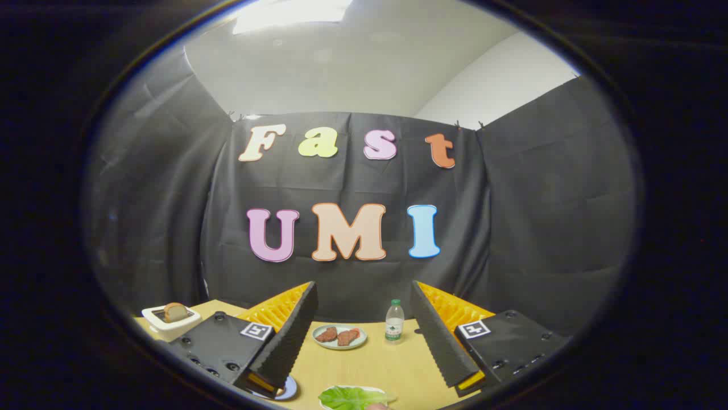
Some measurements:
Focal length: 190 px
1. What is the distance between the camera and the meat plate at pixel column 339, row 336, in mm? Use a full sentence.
Measured from the camera, the meat plate at pixel column 339, row 336 is 551 mm away.
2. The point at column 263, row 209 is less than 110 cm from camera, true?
yes
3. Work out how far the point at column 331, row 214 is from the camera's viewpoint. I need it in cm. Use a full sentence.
The distance between the lens and the point at column 331, row 214 is 88.4 cm.
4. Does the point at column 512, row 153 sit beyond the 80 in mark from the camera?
no
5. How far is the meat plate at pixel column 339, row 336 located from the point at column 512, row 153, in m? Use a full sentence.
From the meat plate at pixel column 339, row 336 to the point at column 512, row 153 it is 1.369 m.
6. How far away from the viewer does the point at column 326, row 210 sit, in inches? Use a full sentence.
Relative to the camera, the point at column 326, row 210 sits at a depth of 34.8 in.
